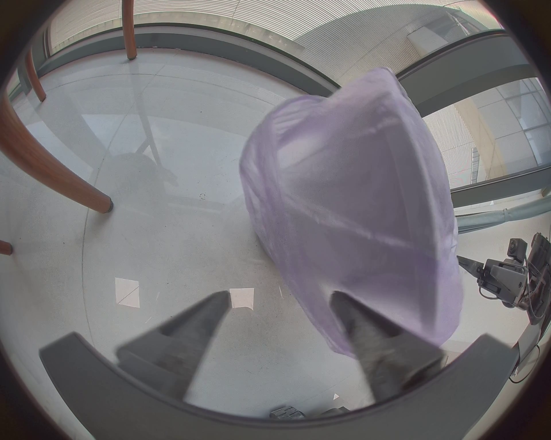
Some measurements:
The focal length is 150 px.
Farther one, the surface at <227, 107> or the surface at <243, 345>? surface at <227, 107>
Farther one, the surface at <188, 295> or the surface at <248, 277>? surface at <248, 277>
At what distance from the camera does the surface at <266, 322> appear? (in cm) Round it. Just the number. 24
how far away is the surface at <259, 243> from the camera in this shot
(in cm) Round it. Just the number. 26
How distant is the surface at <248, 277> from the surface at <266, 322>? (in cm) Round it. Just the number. 10
